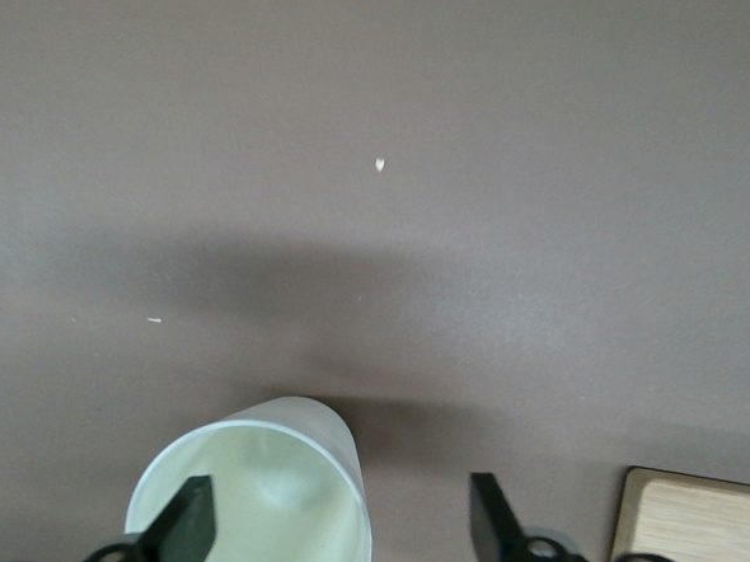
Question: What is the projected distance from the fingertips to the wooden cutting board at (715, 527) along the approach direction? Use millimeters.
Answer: 42 millimeters

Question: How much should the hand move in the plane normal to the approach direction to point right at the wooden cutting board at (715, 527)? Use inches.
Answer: 6.3 inches to the right, 1.6 inches down

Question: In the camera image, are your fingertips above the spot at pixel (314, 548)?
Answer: yes

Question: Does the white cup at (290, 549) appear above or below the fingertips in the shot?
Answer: below

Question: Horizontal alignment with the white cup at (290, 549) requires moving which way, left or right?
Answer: left

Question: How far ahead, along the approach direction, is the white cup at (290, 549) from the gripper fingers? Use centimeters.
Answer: 2.8 centimeters

